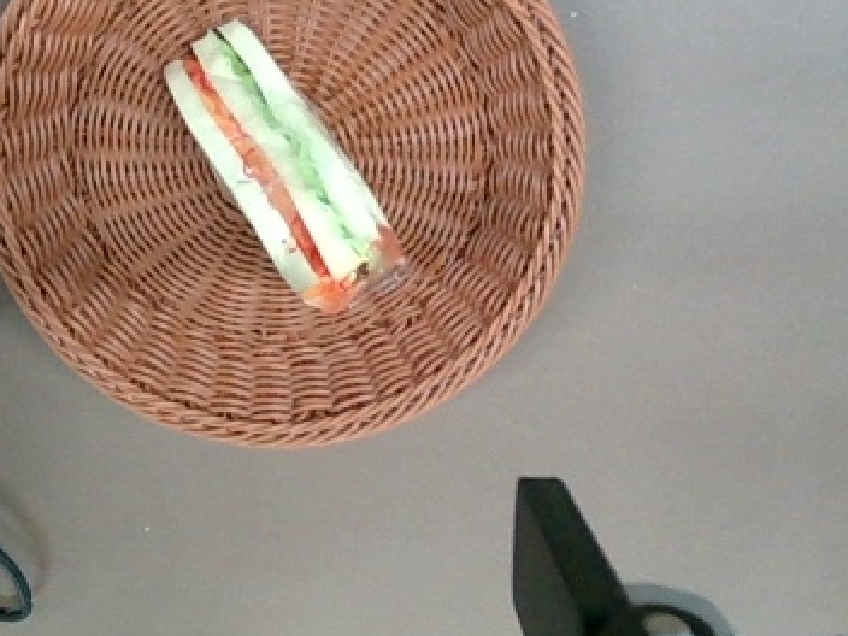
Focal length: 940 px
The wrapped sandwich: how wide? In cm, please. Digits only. 5
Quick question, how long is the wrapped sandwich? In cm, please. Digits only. 15
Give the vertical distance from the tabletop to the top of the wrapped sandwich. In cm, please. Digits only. 9
